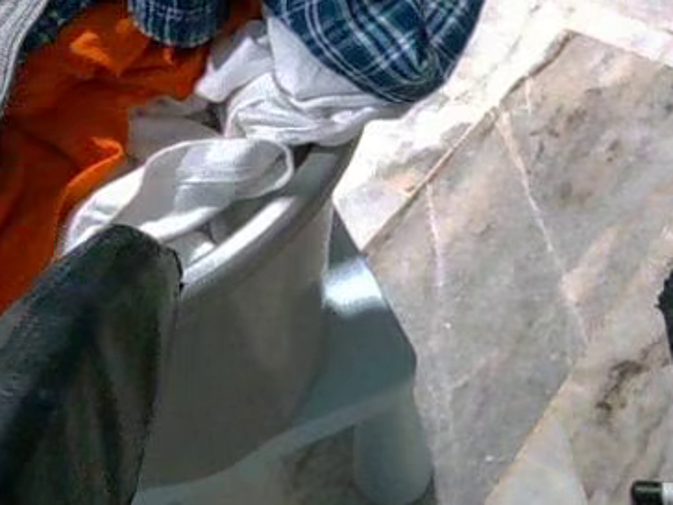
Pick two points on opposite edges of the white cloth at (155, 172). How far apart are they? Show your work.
Real size: about 12.9 cm
Edge pixels: (65, 230), (323, 67)
Size in pixels = sqrt((323 - 65)^2 + (230 - 67)^2) = 305 px
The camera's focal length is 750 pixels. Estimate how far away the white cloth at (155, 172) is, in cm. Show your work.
Depth = focal length * real size / size in pixels = 750 * 12.9 / 305 = 31.7 cm
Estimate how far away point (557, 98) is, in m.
1.148
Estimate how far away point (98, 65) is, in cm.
32.5
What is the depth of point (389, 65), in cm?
30.3
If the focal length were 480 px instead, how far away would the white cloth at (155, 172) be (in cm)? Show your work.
Depth = focal length * real size / size in pixels = 480 * 12.9 / 305 = 20.3 cm
